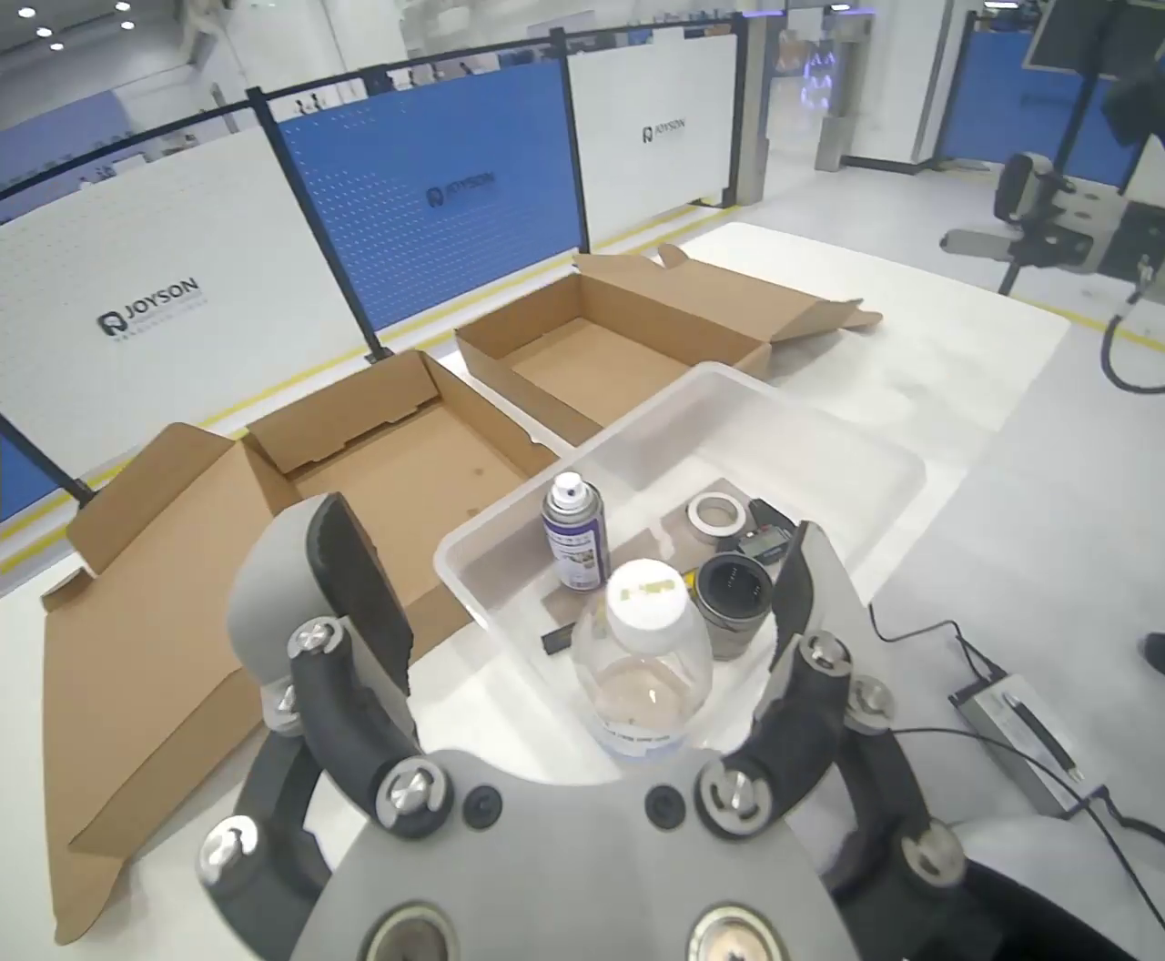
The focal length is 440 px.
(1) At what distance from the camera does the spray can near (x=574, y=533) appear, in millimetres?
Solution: 301
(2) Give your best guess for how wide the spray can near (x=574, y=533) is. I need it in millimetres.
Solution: 42
